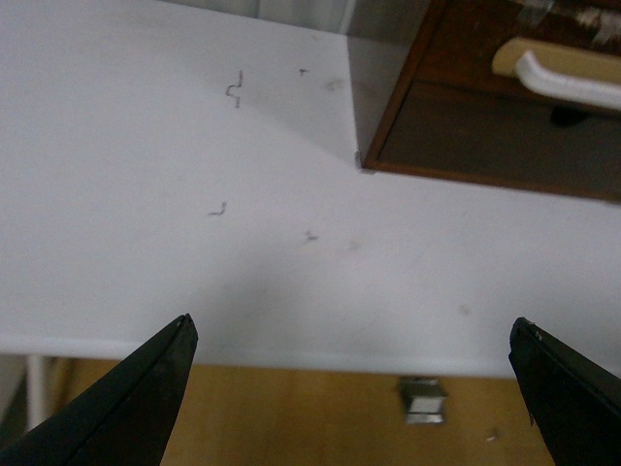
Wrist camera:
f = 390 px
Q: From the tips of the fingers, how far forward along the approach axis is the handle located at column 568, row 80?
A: Roughly 23.5 cm.
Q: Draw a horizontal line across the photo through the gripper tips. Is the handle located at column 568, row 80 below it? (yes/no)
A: No.
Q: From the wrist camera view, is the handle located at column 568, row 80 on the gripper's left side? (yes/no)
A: No.
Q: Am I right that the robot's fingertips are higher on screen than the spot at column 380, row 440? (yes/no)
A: Yes.
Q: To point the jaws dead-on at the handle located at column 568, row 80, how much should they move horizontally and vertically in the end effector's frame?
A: Right 18.7 cm, then up 2.8 cm.
